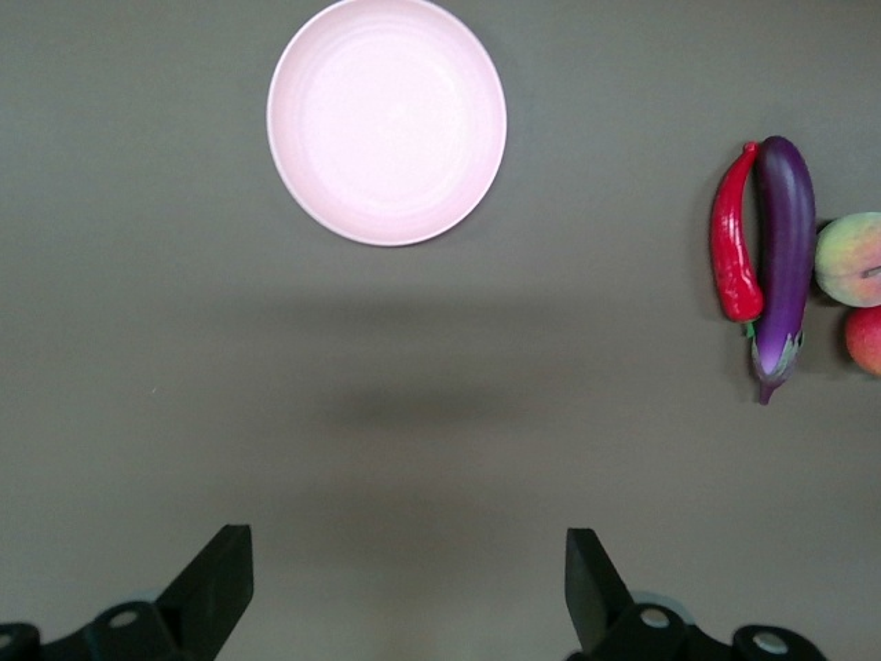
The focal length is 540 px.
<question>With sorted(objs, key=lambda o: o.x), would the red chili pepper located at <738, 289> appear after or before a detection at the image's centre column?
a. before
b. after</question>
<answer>b. after</answer>
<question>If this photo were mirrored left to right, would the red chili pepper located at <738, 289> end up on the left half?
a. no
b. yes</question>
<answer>b. yes</answer>
